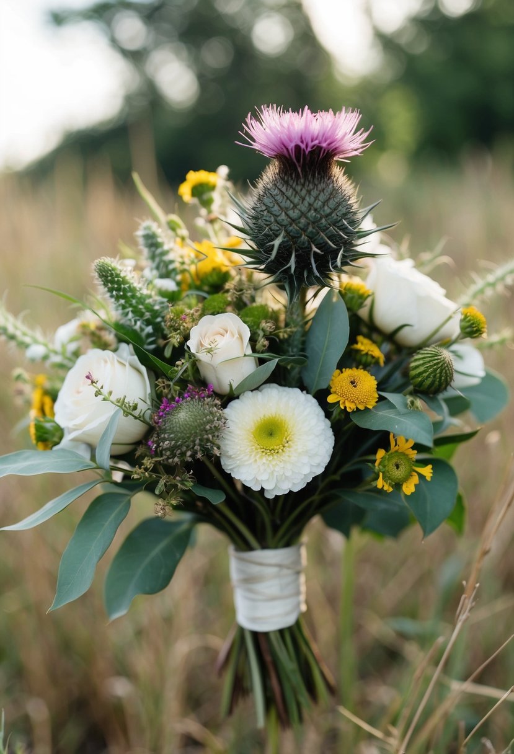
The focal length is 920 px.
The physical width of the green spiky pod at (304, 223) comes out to 6.2 cm.
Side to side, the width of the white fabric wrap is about 3.9 cm.
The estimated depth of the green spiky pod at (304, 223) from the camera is 38.5 cm.
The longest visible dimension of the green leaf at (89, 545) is 5.7 cm.
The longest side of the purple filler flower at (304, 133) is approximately 5.4 cm.
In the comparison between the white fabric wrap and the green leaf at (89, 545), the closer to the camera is the green leaf.
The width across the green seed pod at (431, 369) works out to 1.9 cm.
